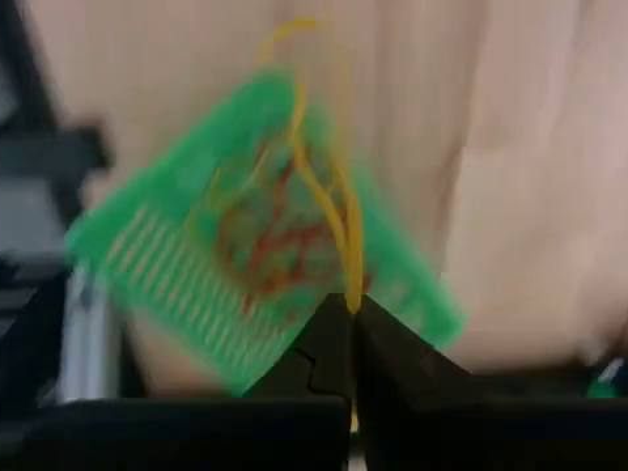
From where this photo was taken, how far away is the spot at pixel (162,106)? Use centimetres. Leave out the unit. 19
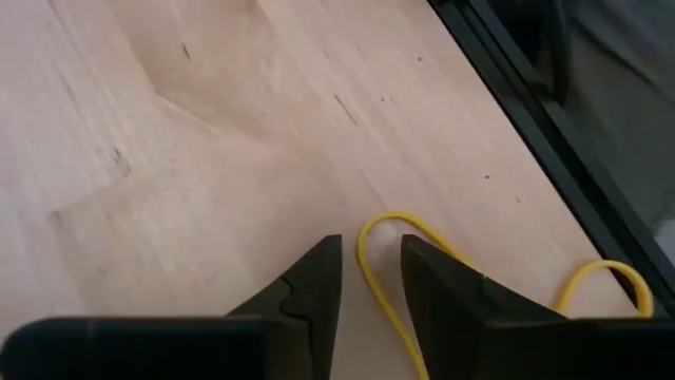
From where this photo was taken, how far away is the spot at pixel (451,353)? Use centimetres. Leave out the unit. 7
